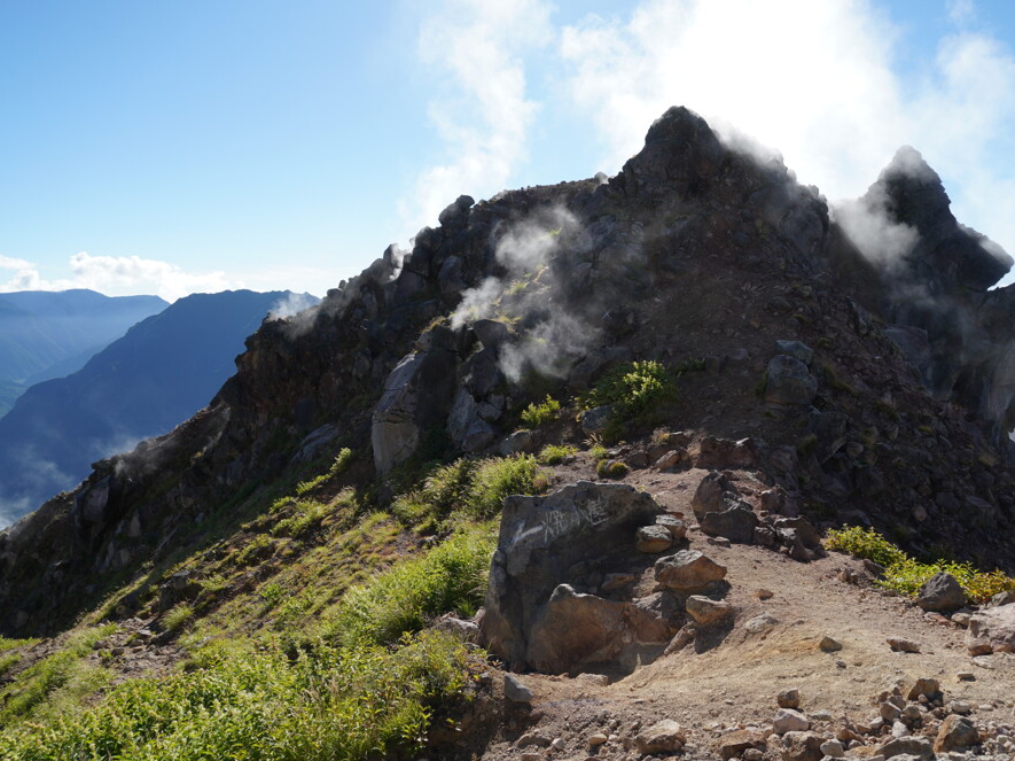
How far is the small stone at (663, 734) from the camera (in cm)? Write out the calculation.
Edge pixels: (635, 738), (685, 738)
Physical size ≈ 30.8 cm
Size in the image = 685 - 635 = 50 px
Focal length ≈ 680 px
Depth = focal length · physical size / size in the image = 680 · 30.8 / 50 = 418.9 cm
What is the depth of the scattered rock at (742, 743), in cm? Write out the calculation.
Edge pixels: (719, 749), (766, 736)
Physical size ≈ 28.5 cm
Size in the image = √((766 - 719)² + (749 - 736)²) = 49 px
Depth = focal length · physical size / size in the image = 680 · 28.5 / 49 = 395.5 cm
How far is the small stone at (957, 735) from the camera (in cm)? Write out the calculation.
Edge pixels: (934, 742), (980, 742)
Physical size ≈ 24.1 cm
Size in the image = 980 - 934 = 46 px
Depth = focal length · physical size / size in the image = 680 · 24.1 / 46 = 356.3 cm
